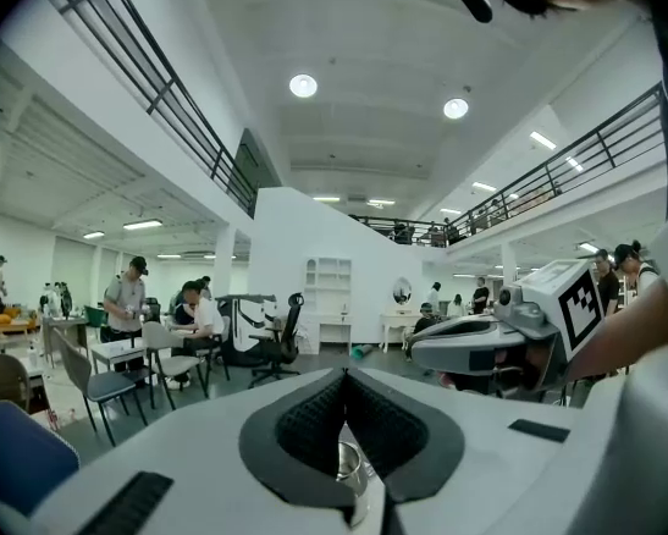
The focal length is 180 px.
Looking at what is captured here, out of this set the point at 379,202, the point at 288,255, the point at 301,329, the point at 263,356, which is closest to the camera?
the point at 263,356

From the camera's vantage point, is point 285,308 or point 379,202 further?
point 379,202

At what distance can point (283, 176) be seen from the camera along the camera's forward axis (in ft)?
22.664

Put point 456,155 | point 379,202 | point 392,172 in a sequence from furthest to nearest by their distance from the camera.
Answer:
point 379,202 > point 392,172 > point 456,155

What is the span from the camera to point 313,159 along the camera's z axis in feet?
22.837

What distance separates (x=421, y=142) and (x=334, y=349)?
712.3cm

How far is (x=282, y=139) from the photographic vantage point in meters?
5.722

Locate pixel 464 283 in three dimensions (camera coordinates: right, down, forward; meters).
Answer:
(5.927, 0.688, 7.230)

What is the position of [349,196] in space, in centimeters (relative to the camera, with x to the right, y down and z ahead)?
(78.9, -368.9, 918.2)

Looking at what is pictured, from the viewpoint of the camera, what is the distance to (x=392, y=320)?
12.587 feet

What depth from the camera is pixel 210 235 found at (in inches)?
191.64

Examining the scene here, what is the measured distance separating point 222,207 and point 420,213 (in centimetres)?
881.4

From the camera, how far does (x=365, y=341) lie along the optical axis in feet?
13.153

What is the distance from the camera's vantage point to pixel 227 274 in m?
3.383

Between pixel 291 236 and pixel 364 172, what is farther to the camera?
pixel 364 172

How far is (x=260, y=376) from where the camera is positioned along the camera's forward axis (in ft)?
7.011

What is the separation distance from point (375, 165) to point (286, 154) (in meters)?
3.560

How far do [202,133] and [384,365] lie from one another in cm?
499.8

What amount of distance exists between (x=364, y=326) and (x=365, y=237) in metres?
2.183

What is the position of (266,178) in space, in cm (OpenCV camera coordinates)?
(-287.4, -379.2, 733.8)

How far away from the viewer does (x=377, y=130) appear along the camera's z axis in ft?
17.221

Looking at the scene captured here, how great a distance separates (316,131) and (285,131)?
1.067m

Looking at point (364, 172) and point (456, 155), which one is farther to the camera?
point (364, 172)
